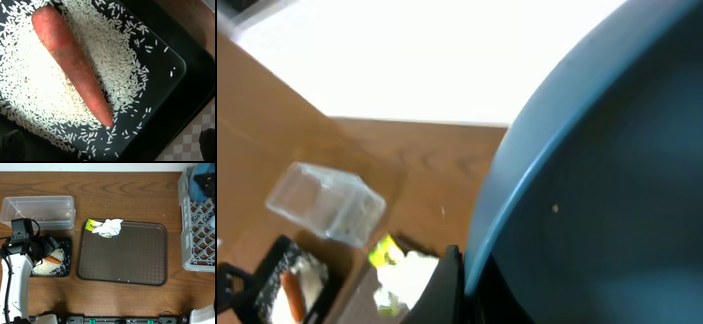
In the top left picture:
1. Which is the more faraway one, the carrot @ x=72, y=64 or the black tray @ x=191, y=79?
The black tray, it's more distant.
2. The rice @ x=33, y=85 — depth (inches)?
Approximately 7.5 in.
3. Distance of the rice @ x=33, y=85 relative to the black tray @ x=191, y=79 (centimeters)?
Best guess: 17.1 cm.
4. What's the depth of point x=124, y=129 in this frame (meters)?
0.220 m.
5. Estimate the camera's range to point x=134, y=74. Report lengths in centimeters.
About 20.6 cm from the camera.
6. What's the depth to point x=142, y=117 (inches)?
About 8.7 in.
